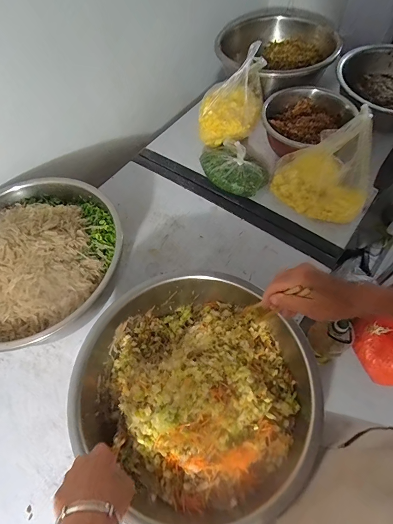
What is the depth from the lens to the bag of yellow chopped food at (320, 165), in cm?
70.4
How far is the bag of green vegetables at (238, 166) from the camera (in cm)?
82.7
